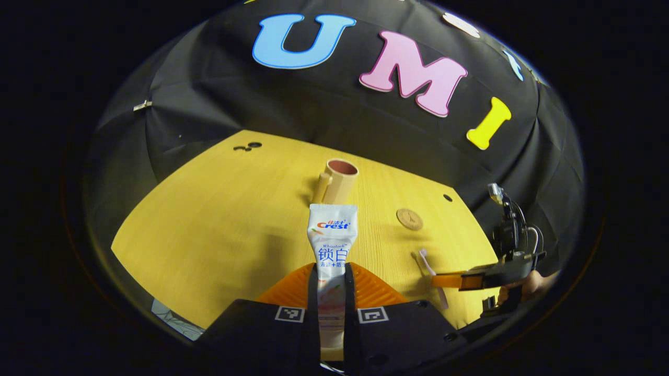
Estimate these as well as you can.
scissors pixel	Not in the image
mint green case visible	NO
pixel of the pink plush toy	Not visible
toothpaste pixel	(332,246)
pixel (434,145) observed depth	56.1 centimeters
